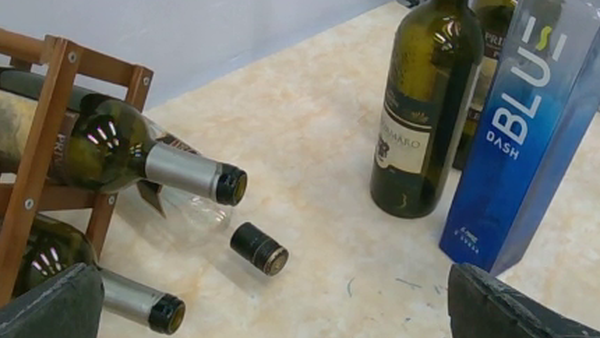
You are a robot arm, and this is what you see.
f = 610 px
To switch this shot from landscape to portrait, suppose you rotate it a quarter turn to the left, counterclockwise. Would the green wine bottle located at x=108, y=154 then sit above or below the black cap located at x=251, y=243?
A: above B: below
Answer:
B
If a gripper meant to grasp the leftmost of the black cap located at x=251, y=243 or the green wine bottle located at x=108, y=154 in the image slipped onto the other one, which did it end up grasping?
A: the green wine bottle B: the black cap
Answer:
B
